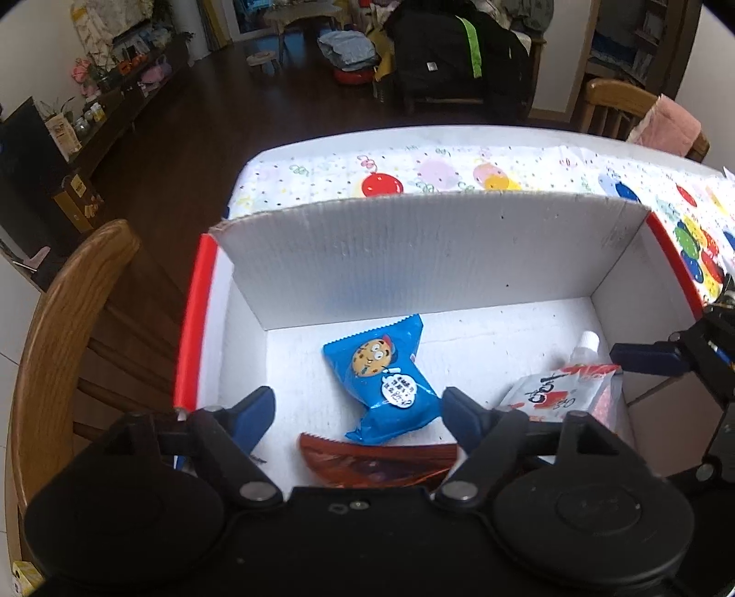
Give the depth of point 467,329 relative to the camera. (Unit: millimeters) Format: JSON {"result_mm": 239}
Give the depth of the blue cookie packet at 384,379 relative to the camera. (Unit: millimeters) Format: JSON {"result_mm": 184}
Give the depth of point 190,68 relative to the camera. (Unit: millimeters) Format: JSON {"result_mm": 2749}
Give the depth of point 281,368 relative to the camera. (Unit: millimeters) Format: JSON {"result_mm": 233}
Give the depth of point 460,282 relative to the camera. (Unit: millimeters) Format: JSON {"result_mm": 219}
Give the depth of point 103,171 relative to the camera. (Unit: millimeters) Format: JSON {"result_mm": 1772}
